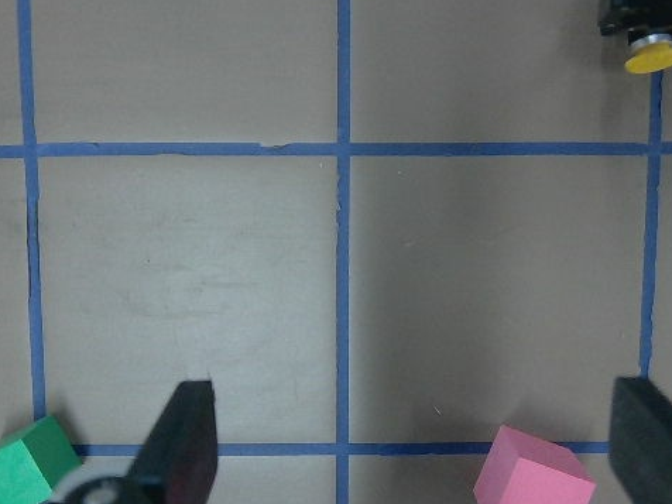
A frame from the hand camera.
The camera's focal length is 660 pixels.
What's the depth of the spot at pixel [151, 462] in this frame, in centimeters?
11.3 centimeters
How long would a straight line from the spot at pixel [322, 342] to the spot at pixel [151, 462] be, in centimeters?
41.0 centimeters
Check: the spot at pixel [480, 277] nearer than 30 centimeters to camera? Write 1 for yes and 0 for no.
0
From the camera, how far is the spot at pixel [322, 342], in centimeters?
52.1 centimeters
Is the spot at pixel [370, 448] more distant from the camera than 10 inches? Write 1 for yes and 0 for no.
1
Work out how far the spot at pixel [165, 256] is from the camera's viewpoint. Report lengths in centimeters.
51.8 centimeters
